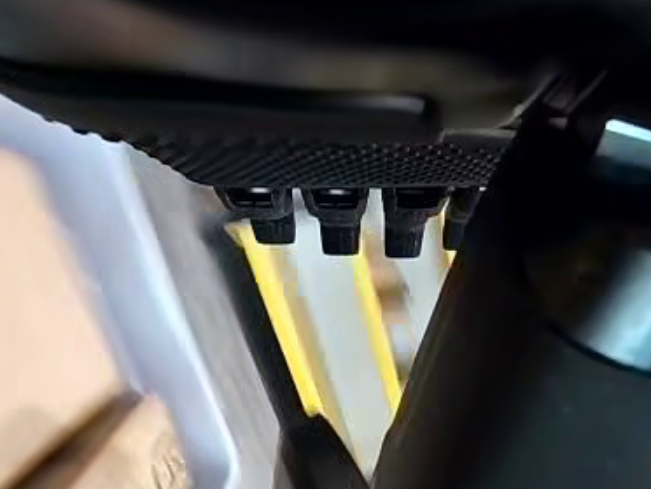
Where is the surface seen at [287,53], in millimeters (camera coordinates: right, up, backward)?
(-3, 18, -52)

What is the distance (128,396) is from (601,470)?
0.652 m

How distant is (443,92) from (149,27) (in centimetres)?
2.8

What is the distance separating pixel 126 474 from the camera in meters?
0.550

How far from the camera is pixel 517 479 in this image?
5.8cm

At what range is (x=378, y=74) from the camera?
2.05 inches

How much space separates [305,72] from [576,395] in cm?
4.1

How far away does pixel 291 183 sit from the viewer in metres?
0.094

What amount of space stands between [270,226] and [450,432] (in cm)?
10.7

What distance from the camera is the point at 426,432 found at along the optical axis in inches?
2.62

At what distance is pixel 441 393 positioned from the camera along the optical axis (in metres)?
0.063

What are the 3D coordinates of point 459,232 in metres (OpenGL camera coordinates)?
(0.043, 0.004, -0.169)

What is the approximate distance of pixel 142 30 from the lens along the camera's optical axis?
5.3 cm

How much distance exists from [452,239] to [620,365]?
0.420ft

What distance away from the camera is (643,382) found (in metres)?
0.047

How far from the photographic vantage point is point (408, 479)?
0.070 m

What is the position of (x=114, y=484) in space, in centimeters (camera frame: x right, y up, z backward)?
(-20.7, -23.8, -53.1)
